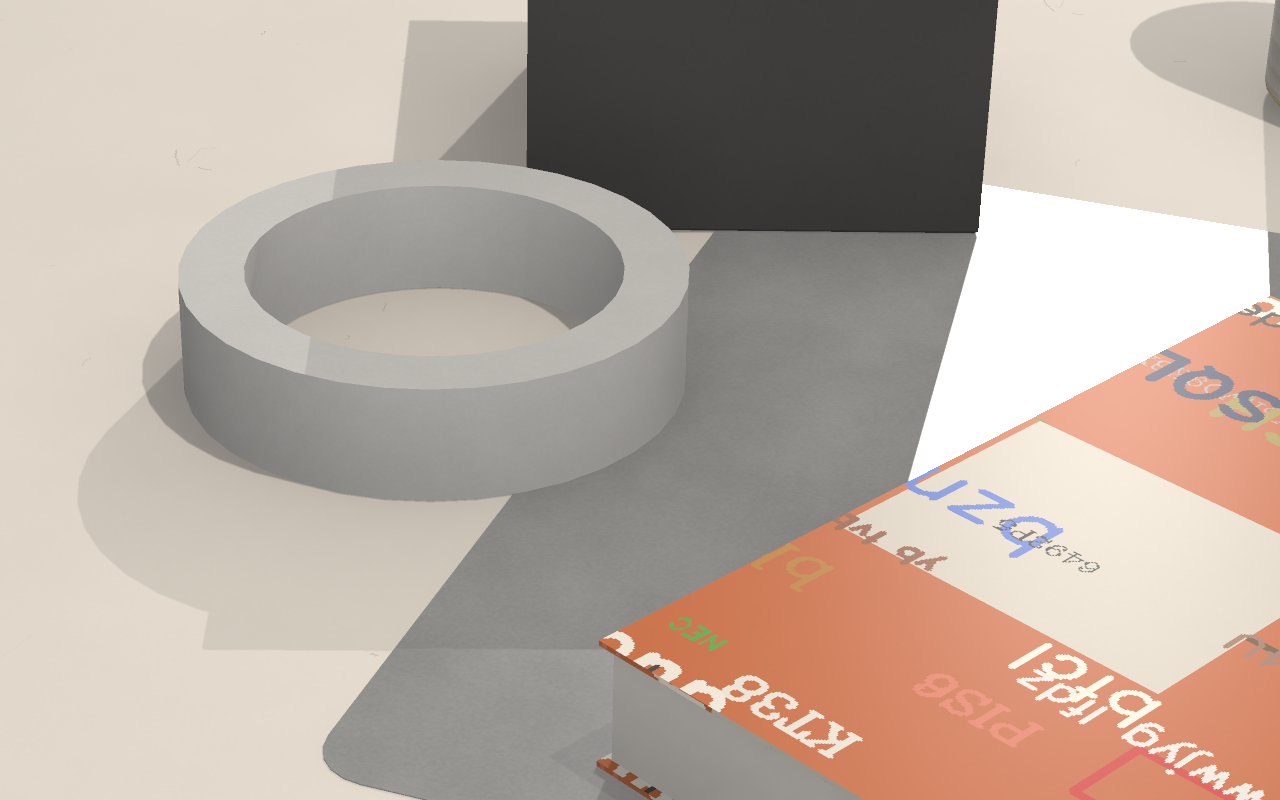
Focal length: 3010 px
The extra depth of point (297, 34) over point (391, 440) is 20.7 centimeters.
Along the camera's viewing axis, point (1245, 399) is 56.0 centimeters out.
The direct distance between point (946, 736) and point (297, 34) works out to 36.5 centimeters.
